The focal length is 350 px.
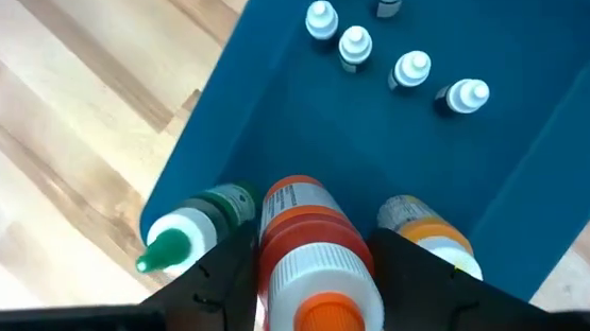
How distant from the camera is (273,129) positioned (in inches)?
9.23

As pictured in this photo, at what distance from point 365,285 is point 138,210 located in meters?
0.220

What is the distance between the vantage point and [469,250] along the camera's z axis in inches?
6.13

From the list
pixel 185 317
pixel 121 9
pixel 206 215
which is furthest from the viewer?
pixel 121 9

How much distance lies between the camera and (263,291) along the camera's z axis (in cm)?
9.1

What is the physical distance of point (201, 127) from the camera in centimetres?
18.5

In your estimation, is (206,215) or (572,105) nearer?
(206,215)

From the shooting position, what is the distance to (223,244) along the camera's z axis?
0.084m

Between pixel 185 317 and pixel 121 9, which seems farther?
pixel 121 9

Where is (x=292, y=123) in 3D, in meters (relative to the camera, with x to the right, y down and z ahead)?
(-0.002, -0.028, 0.232)

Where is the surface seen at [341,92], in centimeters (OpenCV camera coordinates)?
(3.0, -4.7, 22.7)

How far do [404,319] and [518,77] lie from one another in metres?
0.192

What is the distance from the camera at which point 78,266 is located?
0.862 ft

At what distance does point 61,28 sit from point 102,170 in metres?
0.109

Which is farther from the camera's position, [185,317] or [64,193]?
[64,193]

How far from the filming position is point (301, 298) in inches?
2.96

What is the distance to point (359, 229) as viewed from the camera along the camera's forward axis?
0.758 feet

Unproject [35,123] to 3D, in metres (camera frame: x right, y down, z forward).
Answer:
(-0.200, -0.032, 0.259)

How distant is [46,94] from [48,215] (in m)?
0.094

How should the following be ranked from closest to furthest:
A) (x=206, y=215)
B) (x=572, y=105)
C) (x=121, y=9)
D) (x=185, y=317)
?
(x=185, y=317), (x=206, y=215), (x=572, y=105), (x=121, y=9)

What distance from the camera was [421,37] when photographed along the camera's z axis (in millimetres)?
218

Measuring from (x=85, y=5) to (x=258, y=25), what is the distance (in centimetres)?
15.1

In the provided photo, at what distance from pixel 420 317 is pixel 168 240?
0.102 meters
